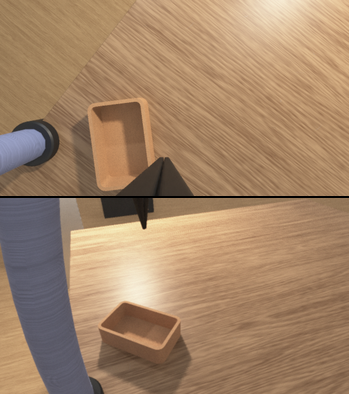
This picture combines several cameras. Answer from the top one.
Q1. How far is the tray from the end of the gripper fingers? (in inches)
A1. Around 9.5 inches.

